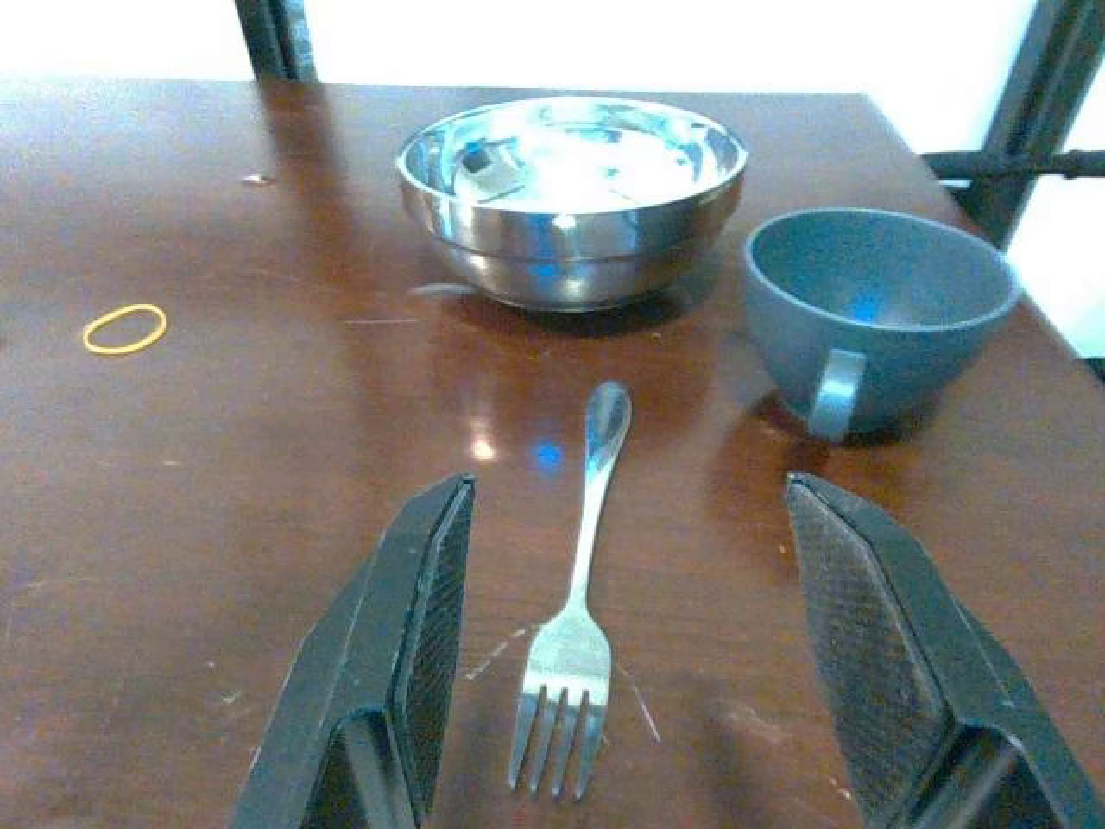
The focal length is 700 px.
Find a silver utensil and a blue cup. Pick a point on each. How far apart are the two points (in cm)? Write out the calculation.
Silver utensil: pixel (565, 683), depth ~ 20.6 cm
Blue cup: pixel (872, 303), depth ~ 31.6 cm
Gap across the image ~ 19.0 cm
Depth gap = 31.6 - 20.6 = 11.0 cm
Straight-line distance = sqrt(gap across the image**2 + depth gap**2) = sqrt(19.0**2 + 11.0**2) = 22.0 cm
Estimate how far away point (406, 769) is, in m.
0.071
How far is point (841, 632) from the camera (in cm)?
9.1
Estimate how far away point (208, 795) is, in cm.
18.6
